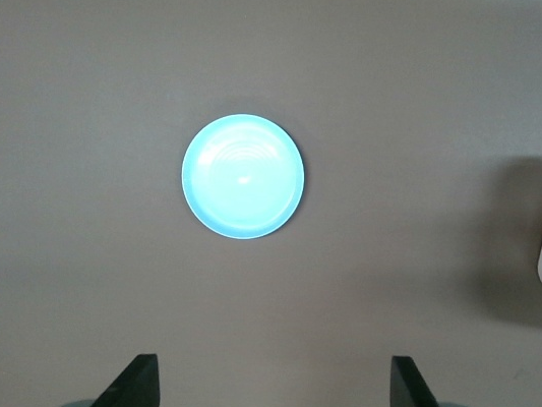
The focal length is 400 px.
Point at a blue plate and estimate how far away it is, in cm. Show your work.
Position in the image: (242, 164)
Opposite edges: (243, 114), (243, 238)
Size in the image = 238 − 114 = 124 px
True size ≈ 18.6 cm
Depth = focal length × true size / size in the image = 400 × 18.6 / 124 = 60.0 cm
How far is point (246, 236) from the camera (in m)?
0.607
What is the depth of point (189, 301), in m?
0.640
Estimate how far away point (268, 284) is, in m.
0.628
